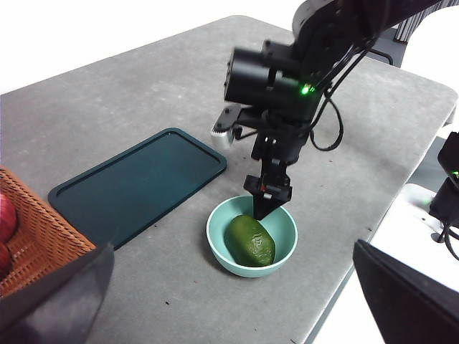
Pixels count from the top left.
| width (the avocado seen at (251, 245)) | 6.0 centimetres |
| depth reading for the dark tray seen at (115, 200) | 52.6 centimetres |
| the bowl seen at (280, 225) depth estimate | 47.1 centimetres |
